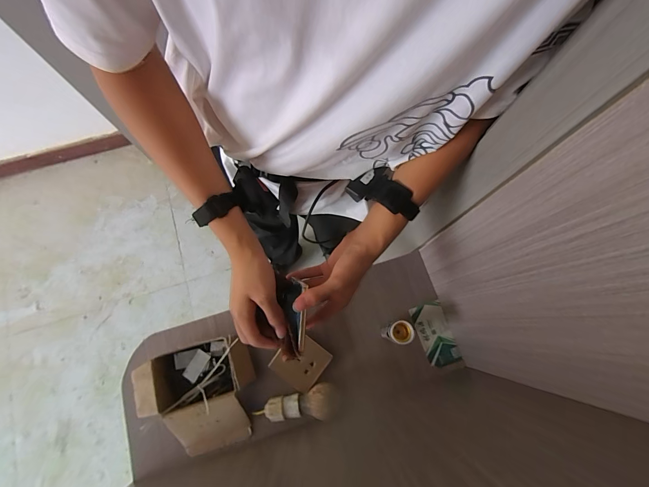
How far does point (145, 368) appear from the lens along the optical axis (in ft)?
1.738

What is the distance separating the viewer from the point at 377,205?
1.392 feet

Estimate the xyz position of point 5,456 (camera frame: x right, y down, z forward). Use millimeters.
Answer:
(-1412, 941, 1353)

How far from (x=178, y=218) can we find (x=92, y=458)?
110.9 cm

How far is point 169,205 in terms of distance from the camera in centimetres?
158.0

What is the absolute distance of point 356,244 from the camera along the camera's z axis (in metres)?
0.419

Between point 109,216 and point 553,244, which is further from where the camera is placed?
point 109,216

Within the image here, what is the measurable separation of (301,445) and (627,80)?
577 millimetres

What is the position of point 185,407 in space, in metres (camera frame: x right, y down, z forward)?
(-0.233, 0.275, 0.512)

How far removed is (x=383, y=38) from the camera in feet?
0.735

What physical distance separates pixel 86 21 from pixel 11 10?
987 mm

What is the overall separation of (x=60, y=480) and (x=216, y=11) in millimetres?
1932

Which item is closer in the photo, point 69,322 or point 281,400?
point 281,400

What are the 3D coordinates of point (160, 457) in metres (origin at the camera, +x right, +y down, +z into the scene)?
(-0.301, 0.393, 0.561)

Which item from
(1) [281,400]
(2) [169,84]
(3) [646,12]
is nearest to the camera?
(3) [646,12]

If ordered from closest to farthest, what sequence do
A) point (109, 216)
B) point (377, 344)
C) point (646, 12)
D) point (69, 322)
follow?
point (646, 12), point (377, 344), point (69, 322), point (109, 216)

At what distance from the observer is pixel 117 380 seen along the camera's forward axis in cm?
138.5

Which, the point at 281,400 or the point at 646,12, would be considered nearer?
the point at 646,12

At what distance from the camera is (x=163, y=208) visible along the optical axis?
1580 mm

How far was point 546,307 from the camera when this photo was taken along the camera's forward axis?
1.097ft

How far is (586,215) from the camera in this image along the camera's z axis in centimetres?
25.5

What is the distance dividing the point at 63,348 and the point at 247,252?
161.7 cm

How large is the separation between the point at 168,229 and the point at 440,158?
4.916 ft
